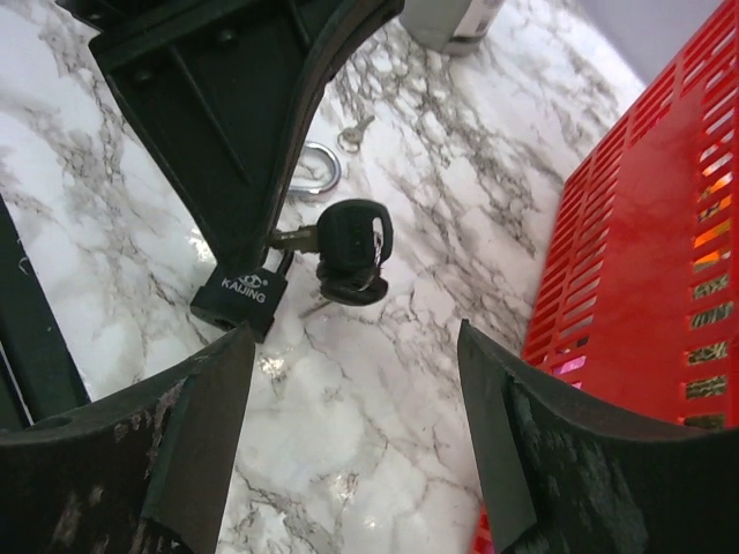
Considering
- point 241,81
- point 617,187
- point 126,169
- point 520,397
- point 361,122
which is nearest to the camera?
point 520,397

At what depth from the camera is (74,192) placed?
1.114 feet

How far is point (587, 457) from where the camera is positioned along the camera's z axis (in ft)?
0.194

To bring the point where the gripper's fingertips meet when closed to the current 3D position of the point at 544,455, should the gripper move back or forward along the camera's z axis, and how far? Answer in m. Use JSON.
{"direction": "back", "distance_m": 0.075}

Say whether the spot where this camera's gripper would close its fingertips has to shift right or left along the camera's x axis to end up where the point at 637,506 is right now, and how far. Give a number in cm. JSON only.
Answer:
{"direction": "right", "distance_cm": 3.8}

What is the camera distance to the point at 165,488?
0.085m

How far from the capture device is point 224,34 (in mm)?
140

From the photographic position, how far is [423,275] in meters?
0.395

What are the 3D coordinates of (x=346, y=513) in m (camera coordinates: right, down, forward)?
(-0.017, 0.160, 0.309)

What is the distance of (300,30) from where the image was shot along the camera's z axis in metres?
0.139

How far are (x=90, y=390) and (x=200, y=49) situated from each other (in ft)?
0.814

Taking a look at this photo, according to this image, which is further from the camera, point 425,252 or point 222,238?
point 425,252

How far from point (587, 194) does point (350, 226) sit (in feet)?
0.988

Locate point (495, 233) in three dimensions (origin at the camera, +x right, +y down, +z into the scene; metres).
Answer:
(0.118, -0.044, 0.433)

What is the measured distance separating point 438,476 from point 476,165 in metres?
0.294

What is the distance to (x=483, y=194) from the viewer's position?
44.7cm

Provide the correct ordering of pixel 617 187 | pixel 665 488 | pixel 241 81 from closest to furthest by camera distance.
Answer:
pixel 665 488, pixel 241 81, pixel 617 187

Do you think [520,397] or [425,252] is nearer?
[520,397]

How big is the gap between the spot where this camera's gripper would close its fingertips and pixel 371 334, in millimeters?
214

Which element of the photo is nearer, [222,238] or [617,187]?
[222,238]

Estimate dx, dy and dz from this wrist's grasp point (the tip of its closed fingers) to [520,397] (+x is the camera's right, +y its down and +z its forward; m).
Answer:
(0.035, 0.003, -0.061)

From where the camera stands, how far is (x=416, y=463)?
33.3cm

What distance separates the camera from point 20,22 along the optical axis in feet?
1.245

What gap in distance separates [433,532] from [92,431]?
1.004 ft

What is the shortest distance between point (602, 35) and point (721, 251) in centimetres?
54.3

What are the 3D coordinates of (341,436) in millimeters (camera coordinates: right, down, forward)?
(-23, 113, 326)

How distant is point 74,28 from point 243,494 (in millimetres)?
412
